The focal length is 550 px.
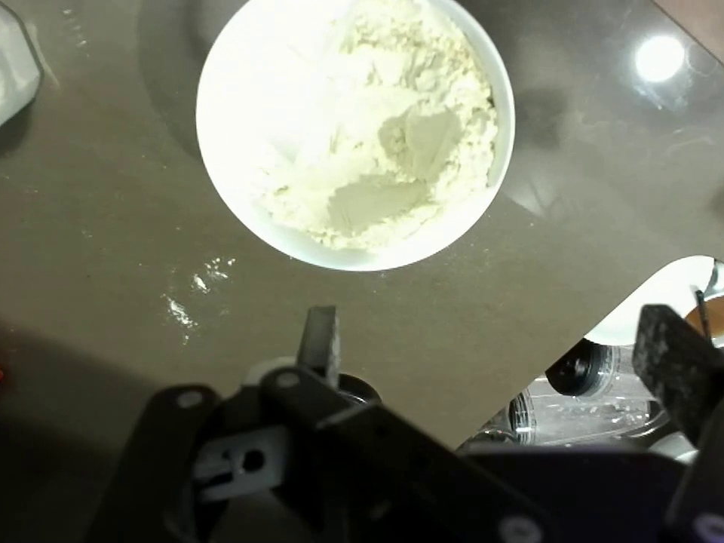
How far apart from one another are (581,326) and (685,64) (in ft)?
0.696

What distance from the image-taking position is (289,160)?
31.8cm

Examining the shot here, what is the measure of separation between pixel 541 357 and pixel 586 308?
62 mm

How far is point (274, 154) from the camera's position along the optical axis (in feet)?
1.036

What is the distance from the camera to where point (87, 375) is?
19.29 inches

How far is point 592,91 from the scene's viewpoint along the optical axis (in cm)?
34.0

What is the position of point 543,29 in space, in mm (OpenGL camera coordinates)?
(106, 142, -320)

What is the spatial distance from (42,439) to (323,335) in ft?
1.697

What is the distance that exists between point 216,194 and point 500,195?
19.6 centimetres

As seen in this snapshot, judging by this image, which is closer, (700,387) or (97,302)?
(700,387)

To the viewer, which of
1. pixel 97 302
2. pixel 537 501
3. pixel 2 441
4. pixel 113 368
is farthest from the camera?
pixel 2 441

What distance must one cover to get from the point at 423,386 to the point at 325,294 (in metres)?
0.134

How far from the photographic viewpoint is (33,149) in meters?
0.368

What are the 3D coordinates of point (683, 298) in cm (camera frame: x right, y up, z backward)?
(34.2, -2.8, -57.3)

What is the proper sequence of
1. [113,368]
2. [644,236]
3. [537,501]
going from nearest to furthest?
[537,501] < [644,236] < [113,368]

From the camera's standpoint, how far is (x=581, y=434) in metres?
0.725

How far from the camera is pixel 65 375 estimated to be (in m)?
0.490

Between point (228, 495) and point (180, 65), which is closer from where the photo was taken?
point (228, 495)

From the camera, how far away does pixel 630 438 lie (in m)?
0.754

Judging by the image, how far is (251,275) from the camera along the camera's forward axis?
1.393ft

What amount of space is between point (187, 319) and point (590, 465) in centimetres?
40.1

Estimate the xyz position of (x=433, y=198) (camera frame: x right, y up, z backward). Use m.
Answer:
(0.041, 0.042, -0.317)
